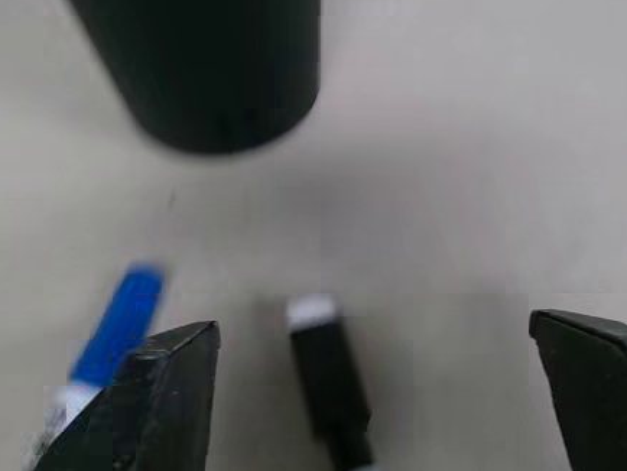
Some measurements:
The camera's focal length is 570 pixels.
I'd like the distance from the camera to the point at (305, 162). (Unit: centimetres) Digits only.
16.1
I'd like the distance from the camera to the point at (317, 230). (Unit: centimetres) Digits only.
14.7
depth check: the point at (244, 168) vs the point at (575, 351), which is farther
point at (244, 168)
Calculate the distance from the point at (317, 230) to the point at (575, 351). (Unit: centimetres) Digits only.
7.5
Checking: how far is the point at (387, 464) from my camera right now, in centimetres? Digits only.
11.4
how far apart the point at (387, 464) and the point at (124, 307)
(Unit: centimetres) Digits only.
6.8
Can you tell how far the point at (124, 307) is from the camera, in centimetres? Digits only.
13.0
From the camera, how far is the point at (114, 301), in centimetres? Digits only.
13.2
